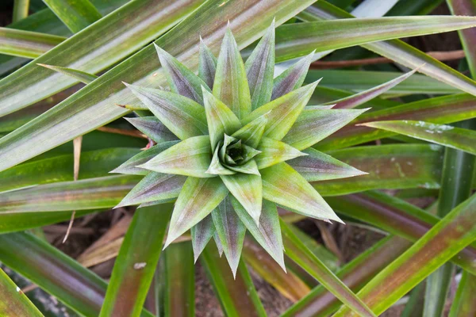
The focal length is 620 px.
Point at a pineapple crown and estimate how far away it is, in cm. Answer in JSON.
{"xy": [234, 147], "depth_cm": 49.7}
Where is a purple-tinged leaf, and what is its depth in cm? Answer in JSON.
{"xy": [232, 78], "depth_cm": 48.9}
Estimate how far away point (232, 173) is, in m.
0.484
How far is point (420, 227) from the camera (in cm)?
72.6
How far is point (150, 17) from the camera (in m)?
0.604
